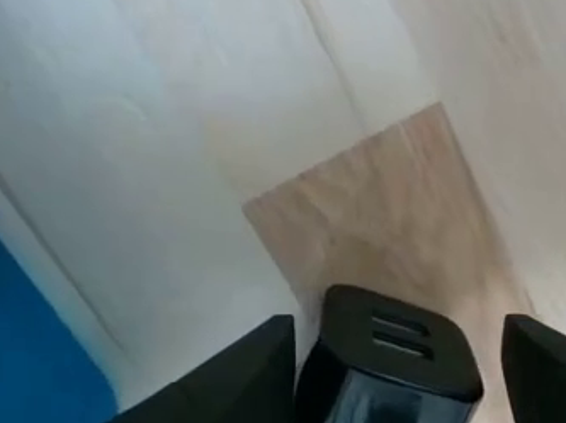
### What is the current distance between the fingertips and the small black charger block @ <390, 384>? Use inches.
0.6 inches.

